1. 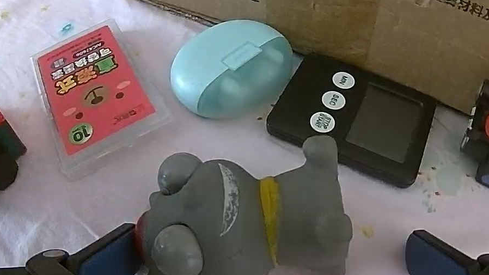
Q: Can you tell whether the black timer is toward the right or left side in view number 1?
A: Right.
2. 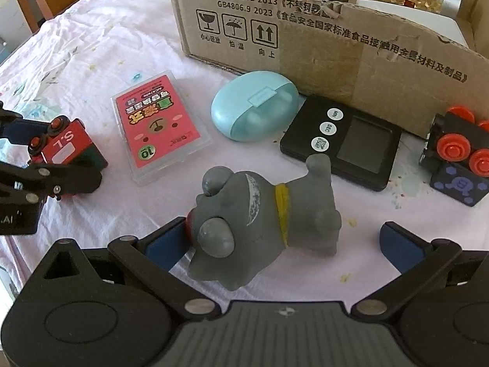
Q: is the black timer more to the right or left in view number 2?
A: Right.
